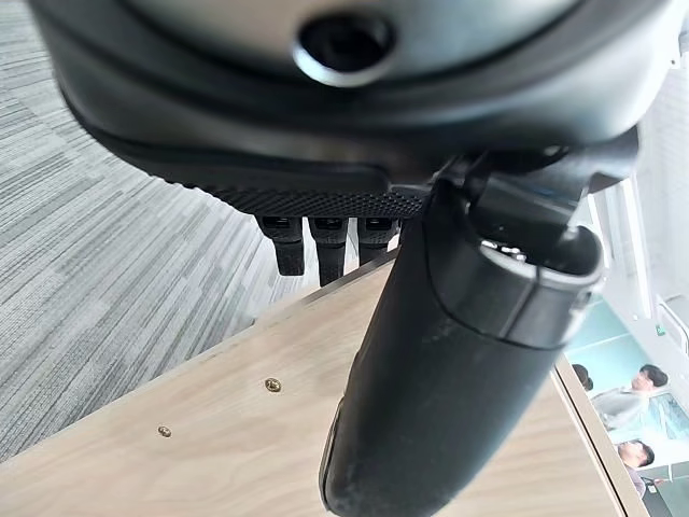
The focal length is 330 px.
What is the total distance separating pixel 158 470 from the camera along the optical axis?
0.559 feet

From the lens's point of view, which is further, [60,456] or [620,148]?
[60,456]

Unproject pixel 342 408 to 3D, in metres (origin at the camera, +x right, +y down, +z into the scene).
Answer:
(-0.004, 0.035, 0.084)

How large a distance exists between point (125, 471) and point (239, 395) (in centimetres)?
9.9

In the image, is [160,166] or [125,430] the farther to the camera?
[125,430]

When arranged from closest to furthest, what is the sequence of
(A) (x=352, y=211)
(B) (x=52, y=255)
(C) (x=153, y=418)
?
(A) (x=352, y=211) → (C) (x=153, y=418) → (B) (x=52, y=255)

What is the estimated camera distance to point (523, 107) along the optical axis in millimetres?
42

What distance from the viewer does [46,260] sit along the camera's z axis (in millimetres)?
738

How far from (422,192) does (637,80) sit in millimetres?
33

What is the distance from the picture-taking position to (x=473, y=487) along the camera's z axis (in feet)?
0.457

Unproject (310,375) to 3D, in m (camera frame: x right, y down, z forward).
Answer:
(-0.019, 0.041, 0.128)

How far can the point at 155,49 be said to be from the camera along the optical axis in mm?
41

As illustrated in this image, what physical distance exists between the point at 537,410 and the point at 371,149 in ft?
0.381

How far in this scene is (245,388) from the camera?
136 mm

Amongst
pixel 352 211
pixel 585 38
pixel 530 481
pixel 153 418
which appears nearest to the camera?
pixel 585 38

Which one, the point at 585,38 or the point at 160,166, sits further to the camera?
the point at 160,166

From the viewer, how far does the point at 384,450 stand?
71 millimetres

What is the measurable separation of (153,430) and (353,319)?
0.121 metres

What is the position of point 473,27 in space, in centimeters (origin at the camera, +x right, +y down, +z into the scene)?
(1.3, -2.8, 3.7)

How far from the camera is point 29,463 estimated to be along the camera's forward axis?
18.3cm

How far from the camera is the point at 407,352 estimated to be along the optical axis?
0.210 feet

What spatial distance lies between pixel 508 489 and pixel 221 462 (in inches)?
5.14
